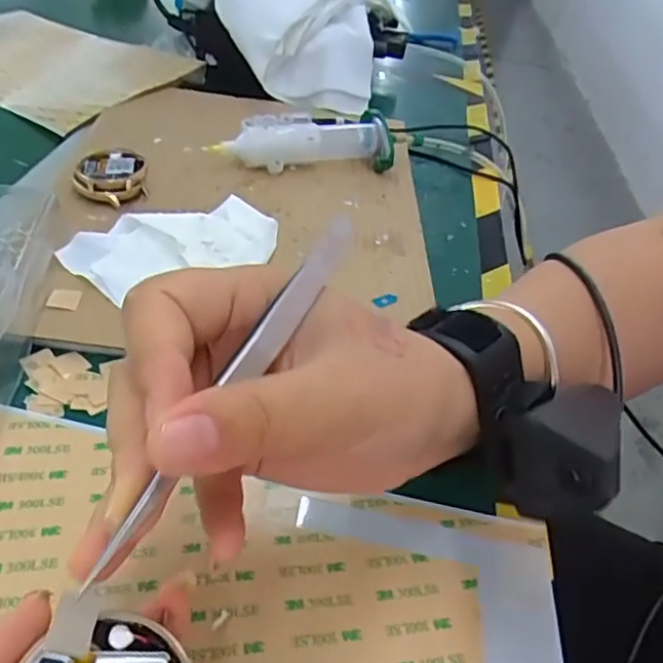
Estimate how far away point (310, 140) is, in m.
0.443
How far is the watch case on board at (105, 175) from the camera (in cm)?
39.9
